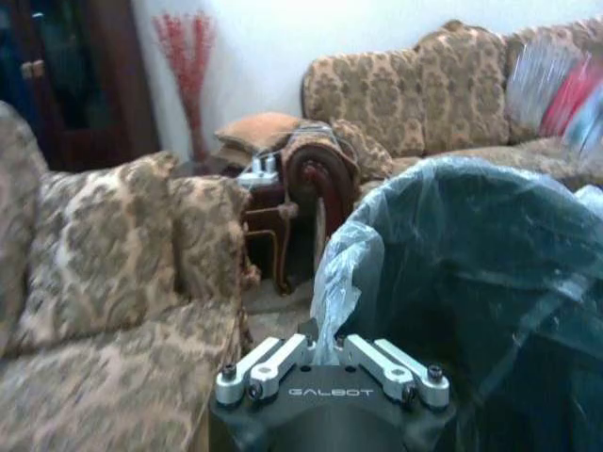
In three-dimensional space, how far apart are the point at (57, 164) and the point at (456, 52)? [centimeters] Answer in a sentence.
Between the point at (57, 164) and the point at (456, 52), the distance is 253.5 centimeters.
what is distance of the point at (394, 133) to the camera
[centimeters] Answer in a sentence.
The point at (394, 133) appears at a camera distance of 191.5 centimeters.
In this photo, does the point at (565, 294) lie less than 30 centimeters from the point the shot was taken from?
Yes
